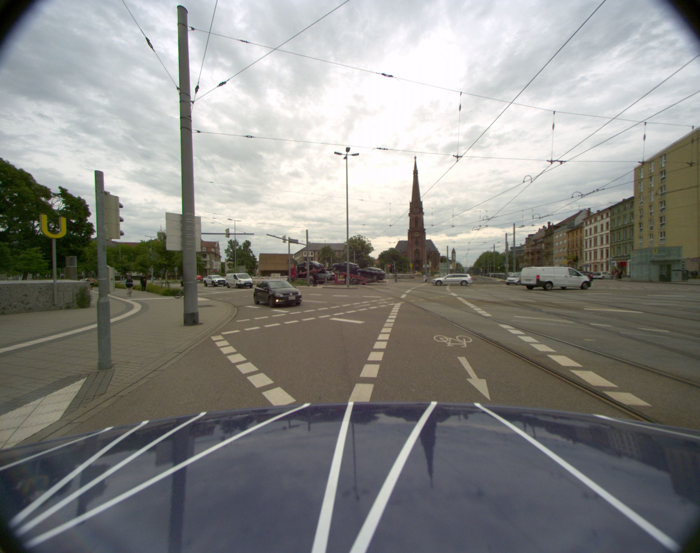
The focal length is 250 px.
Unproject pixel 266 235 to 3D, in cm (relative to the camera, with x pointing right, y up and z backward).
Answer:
(-913, 476, -2647)

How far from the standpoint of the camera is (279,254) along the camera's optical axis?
229ft

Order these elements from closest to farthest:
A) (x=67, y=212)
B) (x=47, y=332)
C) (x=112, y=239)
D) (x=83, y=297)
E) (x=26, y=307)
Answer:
1. (x=112, y=239)
2. (x=47, y=332)
3. (x=26, y=307)
4. (x=83, y=297)
5. (x=67, y=212)

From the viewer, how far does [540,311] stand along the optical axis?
979 cm

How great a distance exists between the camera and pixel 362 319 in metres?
9.04

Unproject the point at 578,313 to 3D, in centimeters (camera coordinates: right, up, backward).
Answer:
(865, -129, -936)

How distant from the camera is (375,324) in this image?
810cm

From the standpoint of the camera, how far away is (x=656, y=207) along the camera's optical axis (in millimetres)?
44961

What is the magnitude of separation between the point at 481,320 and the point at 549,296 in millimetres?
11131

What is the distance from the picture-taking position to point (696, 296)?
14.3 m

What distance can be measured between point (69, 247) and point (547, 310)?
65.1 meters

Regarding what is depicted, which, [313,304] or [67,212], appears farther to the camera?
[67,212]

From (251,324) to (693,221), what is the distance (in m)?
63.9

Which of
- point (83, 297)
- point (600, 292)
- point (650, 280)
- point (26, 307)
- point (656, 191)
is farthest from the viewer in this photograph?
point (656, 191)

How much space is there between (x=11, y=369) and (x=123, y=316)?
6.82m

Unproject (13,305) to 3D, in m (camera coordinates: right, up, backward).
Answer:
(-14.36, -1.13, -10.44)

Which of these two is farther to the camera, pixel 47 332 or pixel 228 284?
pixel 228 284

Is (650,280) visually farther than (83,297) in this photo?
Yes

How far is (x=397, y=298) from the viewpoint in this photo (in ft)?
50.9

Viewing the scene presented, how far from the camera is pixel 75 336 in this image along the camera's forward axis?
23.3 ft

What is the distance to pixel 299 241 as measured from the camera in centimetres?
3061

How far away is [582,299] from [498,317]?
9.38 m

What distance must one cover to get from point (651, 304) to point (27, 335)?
23626mm
